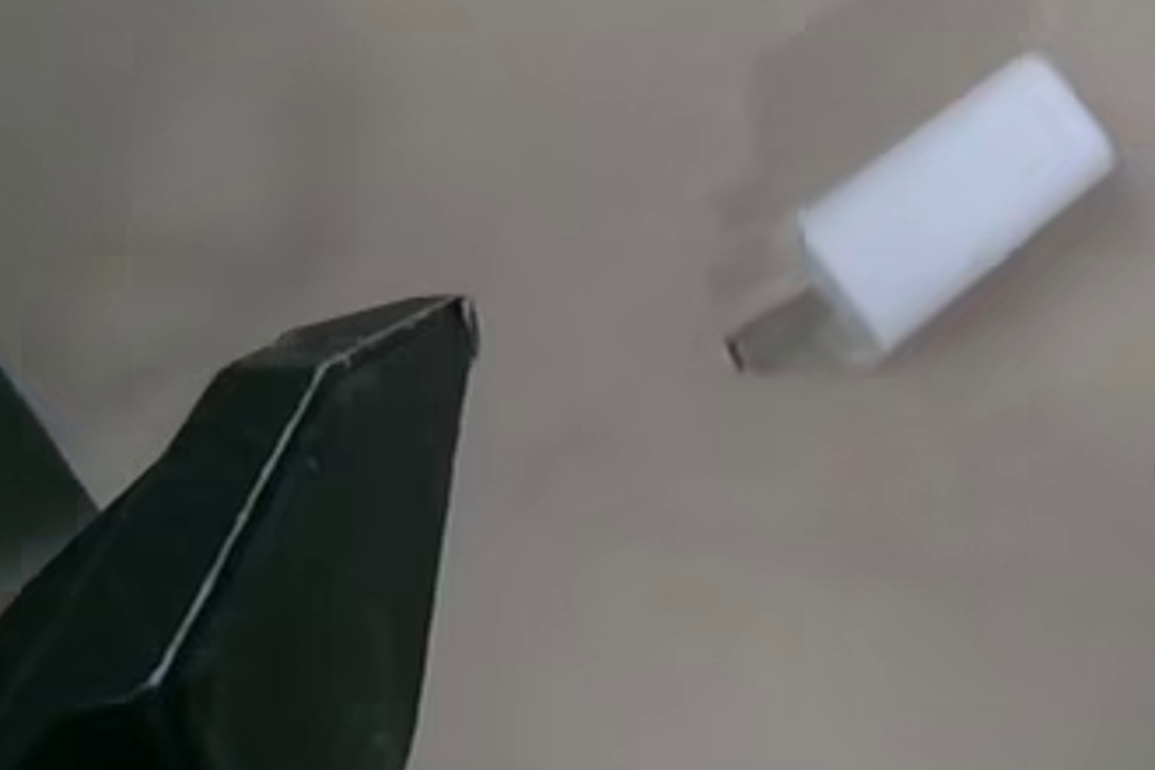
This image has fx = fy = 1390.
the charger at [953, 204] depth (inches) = 7.6
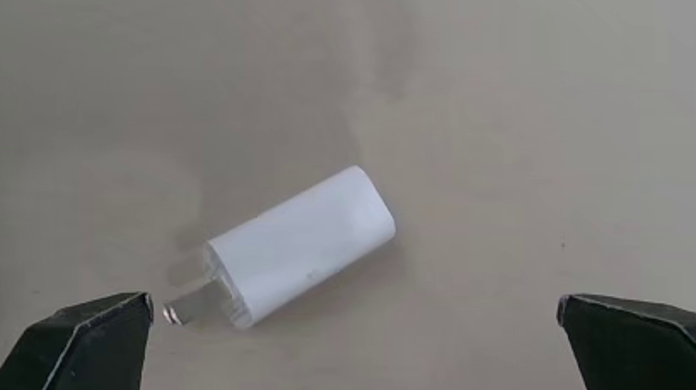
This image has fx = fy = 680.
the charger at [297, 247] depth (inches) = 6.6
